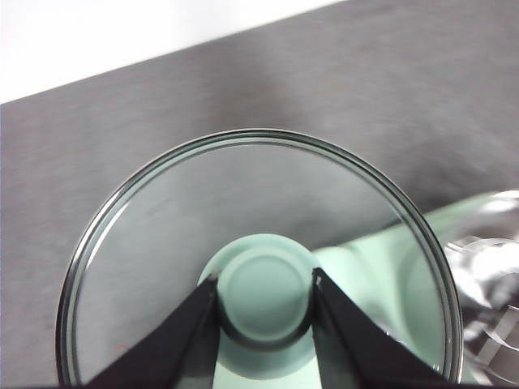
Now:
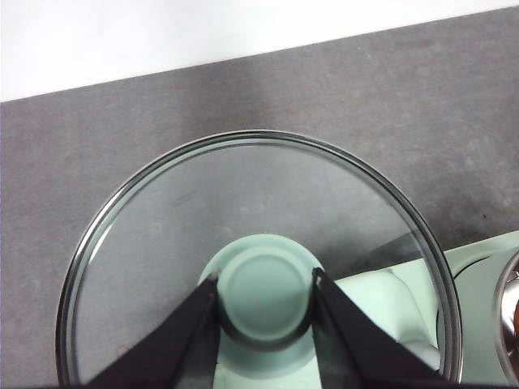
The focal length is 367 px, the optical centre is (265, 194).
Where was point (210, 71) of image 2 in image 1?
[165, 62]
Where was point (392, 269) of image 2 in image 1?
[352, 244]
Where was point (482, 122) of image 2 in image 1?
[449, 86]
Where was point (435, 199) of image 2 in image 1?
[403, 170]
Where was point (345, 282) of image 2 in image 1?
hidden
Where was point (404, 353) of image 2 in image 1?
on the gripper
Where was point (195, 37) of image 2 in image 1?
[142, 28]
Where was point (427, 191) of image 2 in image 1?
[395, 162]
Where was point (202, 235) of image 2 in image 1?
[169, 229]
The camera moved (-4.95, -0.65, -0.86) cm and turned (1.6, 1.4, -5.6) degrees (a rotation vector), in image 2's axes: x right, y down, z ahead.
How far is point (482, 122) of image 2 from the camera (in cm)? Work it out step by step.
In image 1: (449, 86)
Lens distortion: small
Corrected for the turn = (449, 86) rotated by (-1.6, -1.4, 5.6) degrees = (446, 116)
Shift in x = 446 − 482 = -36 px
Pixels from centre = 446 − 265 = 181 px
Depth = (focal length × move right − pixels from centre × move ahead) / shift = (367 × (-4.95) − 181 × (-0.86)) / (-36) = (-1816.65 − (-155.66)) / (-36) = -1660.99 / (-36) = 46.1 cm
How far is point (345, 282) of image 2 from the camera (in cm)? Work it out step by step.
In image 1: hidden, so can't triangulate
Depth by eye ≈ 30.8 cm
